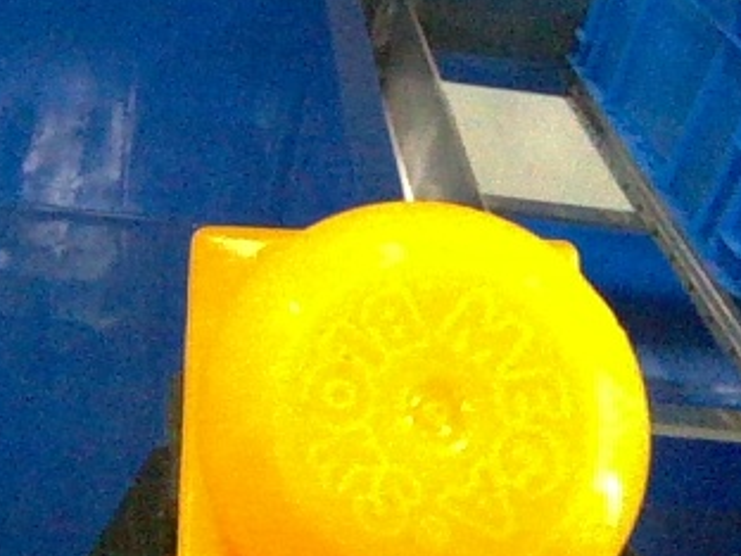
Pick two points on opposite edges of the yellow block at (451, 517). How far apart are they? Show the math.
Actual size ≈ 3.1 cm
Edge pixels: (180, 504), (633, 526)
Apparent size = √((633 − 180)² + (526 − 504)²) = 454 px
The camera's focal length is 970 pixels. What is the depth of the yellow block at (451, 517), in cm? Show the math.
Distance from the camera = focal length × actual size / apparent size = 970 × 3.1 / 454 = 6.6 cm
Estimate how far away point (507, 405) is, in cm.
6.5
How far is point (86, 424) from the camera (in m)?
0.464
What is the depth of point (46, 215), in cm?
57.4
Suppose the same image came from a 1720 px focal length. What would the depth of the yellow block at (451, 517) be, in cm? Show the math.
Distance from the camera = focal length × actual size / apparent size = 1720 × 3.1 / 454 = 11.7 cm
